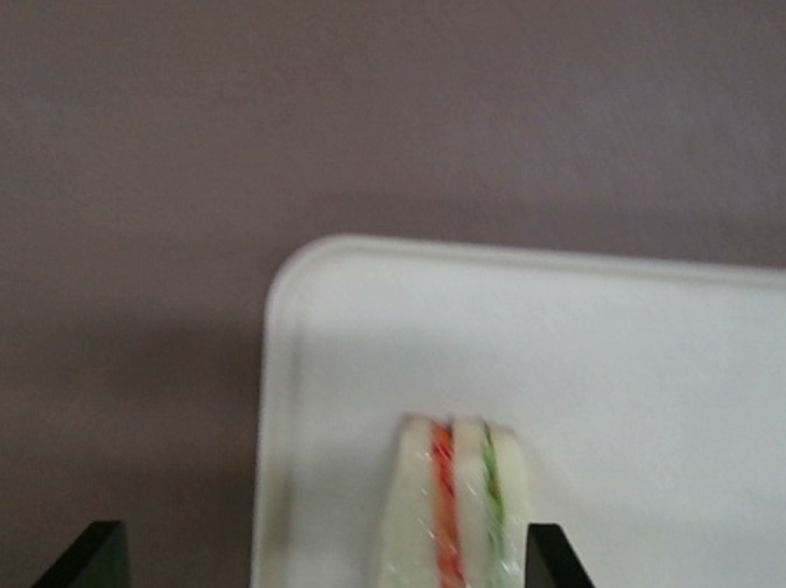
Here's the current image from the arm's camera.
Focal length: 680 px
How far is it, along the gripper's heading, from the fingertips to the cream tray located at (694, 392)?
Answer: 10.8cm.
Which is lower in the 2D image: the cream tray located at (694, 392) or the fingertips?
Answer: The fingertips.
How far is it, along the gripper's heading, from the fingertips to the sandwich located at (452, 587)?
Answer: 7.4cm.
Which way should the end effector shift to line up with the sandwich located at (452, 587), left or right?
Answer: Right.
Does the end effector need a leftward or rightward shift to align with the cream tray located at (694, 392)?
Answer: Right.
